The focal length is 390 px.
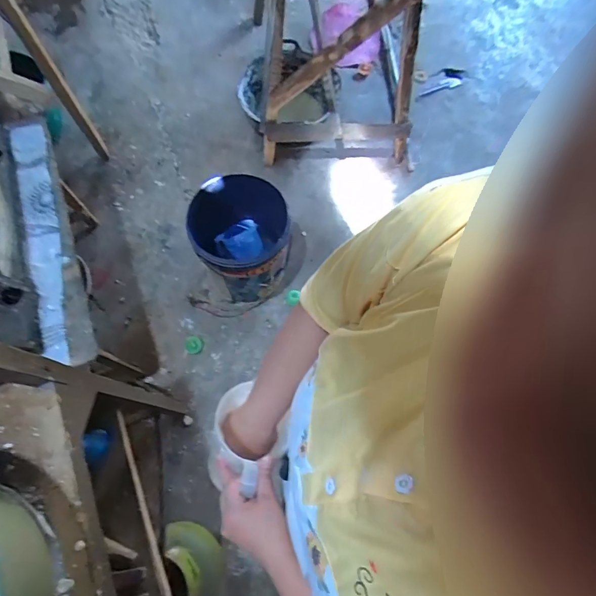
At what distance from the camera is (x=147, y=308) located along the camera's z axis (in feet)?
4.92

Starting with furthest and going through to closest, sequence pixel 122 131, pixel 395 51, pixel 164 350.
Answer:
pixel 395 51
pixel 122 131
pixel 164 350

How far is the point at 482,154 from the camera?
1692mm

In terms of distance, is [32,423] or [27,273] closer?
[32,423]

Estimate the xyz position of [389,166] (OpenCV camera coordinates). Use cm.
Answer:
(37.9, -54.3, 167.2)

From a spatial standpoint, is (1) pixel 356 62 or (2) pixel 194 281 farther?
(1) pixel 356 62

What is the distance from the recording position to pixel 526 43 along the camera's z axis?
1863 millimetres

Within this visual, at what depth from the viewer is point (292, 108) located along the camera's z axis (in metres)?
1.52

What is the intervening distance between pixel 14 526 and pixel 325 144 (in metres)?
1.57

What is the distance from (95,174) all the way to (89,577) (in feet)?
5.05

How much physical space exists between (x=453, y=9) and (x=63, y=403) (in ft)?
6.82

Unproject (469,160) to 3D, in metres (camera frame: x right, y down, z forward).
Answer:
(0.719, -0.573, 1.699)

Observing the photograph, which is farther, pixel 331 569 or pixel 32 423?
pixel 32 423

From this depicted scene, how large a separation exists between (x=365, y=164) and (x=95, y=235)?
1.13 metres

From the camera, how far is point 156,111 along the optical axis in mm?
1766

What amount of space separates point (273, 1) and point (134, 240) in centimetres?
93.2

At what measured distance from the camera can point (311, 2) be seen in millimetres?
1844

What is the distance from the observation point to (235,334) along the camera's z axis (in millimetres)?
1441

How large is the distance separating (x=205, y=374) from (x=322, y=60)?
1.06 meters

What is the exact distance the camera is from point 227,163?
5.720 feet

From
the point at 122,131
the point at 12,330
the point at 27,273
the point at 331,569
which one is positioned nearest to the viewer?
the point at 331,569

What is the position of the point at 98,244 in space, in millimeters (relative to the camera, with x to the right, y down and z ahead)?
(-777, -206, 1539)

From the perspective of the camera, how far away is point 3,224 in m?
0.99
